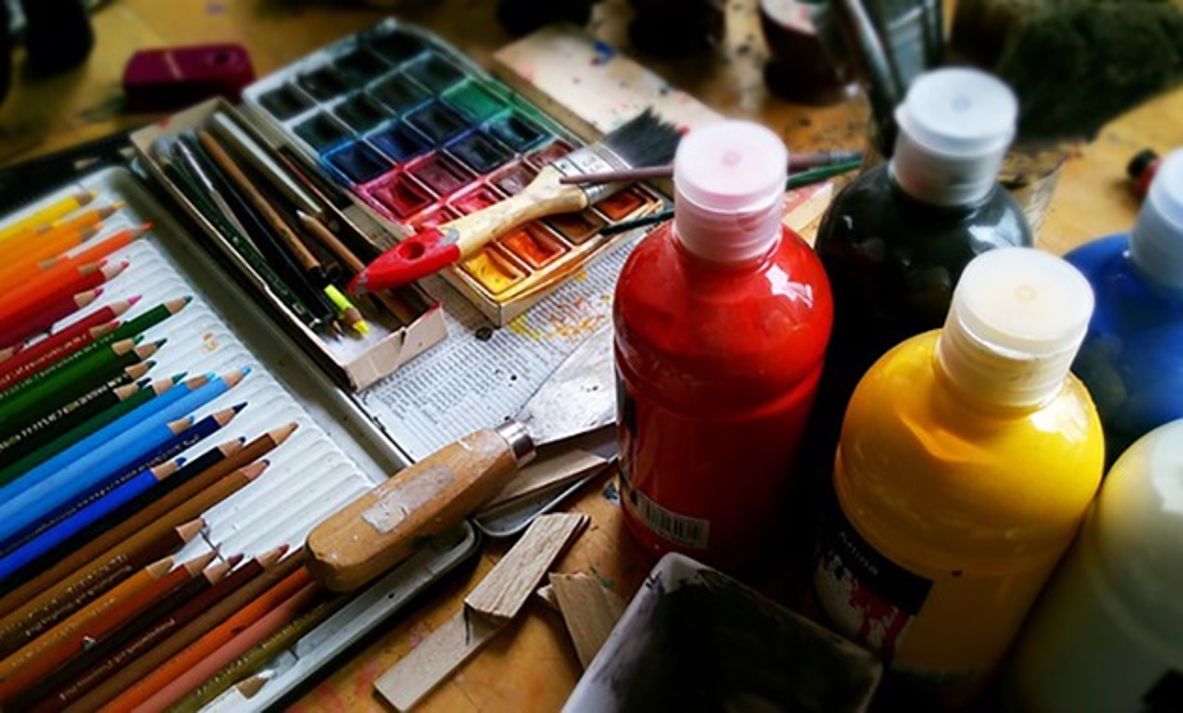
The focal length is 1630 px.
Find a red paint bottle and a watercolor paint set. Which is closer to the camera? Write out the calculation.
Red paint bottle: pixel (718, 351), depth ≈ 54.0 cm
Watercolor paint set: pixel (438, 154), depth ≈ 74.9 cm
Compare the depths: 54.0 < 74.9
Answer: red paint bottle
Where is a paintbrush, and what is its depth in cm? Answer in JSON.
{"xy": [526, 203], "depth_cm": 70.9}
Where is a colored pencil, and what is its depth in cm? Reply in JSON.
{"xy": [271, 231], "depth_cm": 71.4}
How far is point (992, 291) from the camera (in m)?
0.505
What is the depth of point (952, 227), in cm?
54.3
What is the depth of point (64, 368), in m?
0.662
